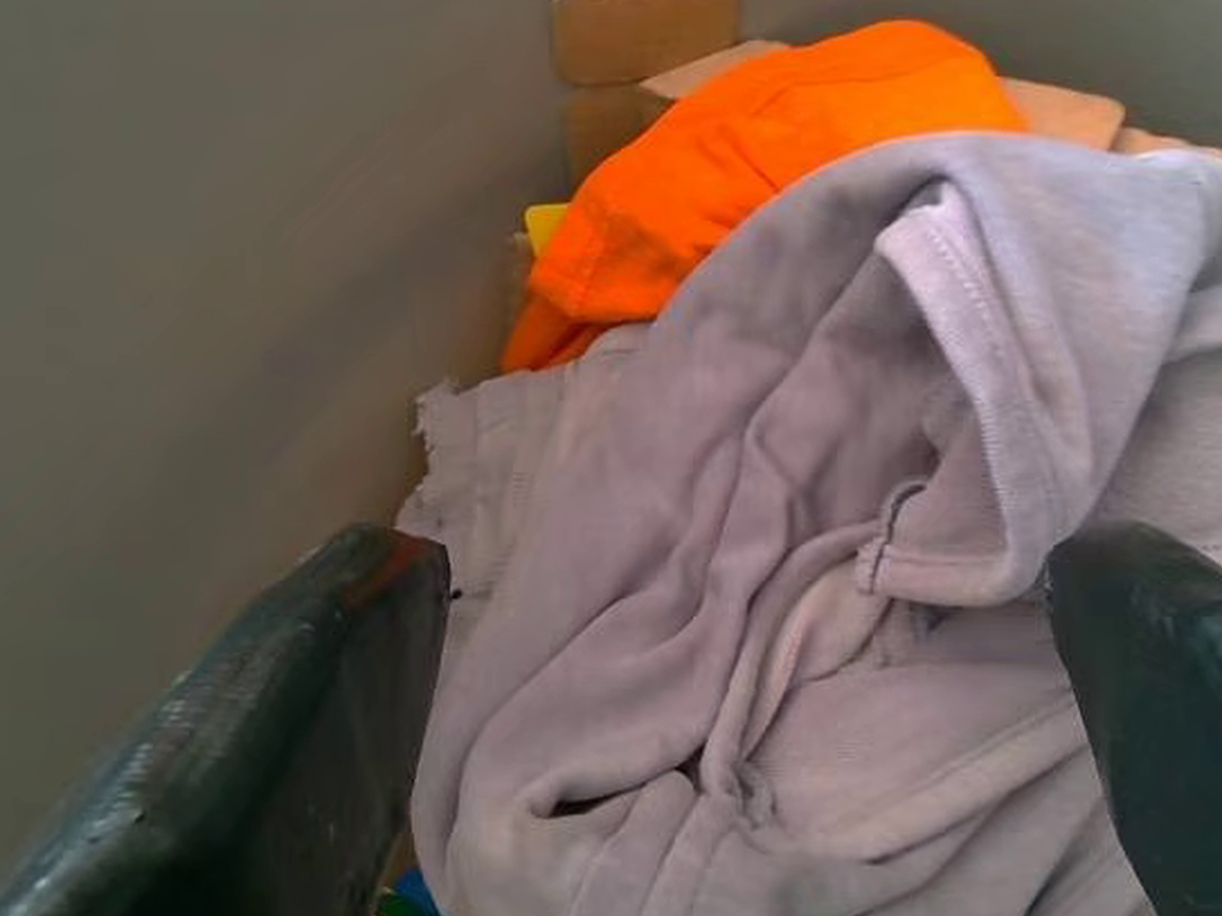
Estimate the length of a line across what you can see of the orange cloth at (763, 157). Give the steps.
True span ≈ 12.3 cm
Opposite edges: (532, 274), (976, 50)
Span in pixels = √((976 − 532)² + (274 − 50)²) = 497 px
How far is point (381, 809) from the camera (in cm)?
8.1
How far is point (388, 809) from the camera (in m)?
0.08
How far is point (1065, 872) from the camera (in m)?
0.20
